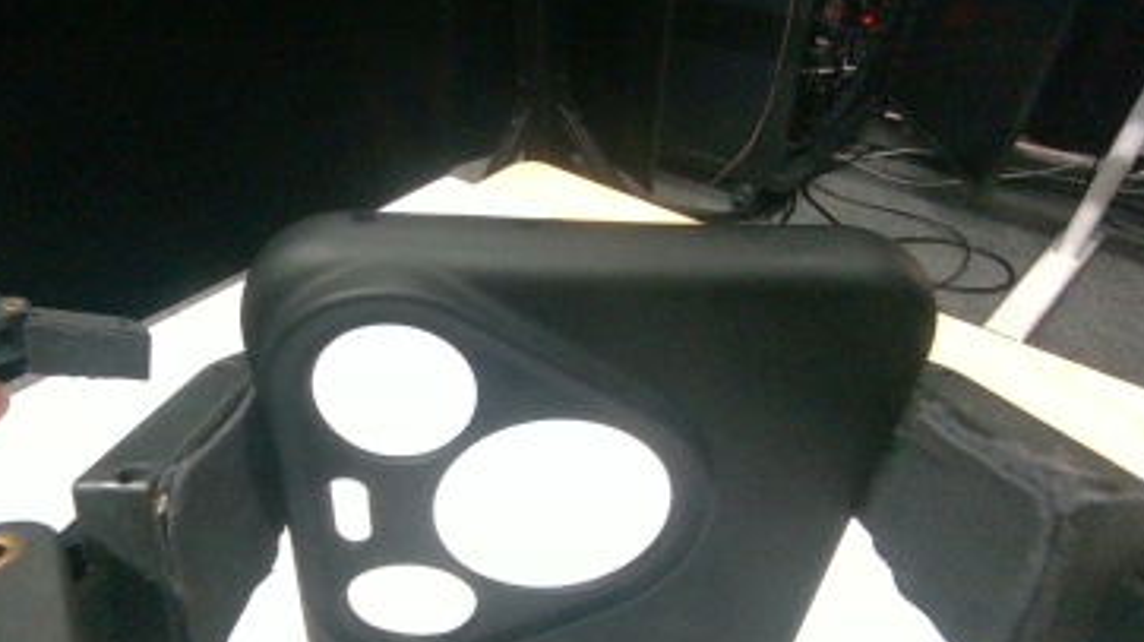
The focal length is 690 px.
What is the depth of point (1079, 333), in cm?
130.0
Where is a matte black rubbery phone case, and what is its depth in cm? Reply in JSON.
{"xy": [728, 339], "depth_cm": 7.2}
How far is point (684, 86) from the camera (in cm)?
152.6
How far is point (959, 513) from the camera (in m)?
0.071
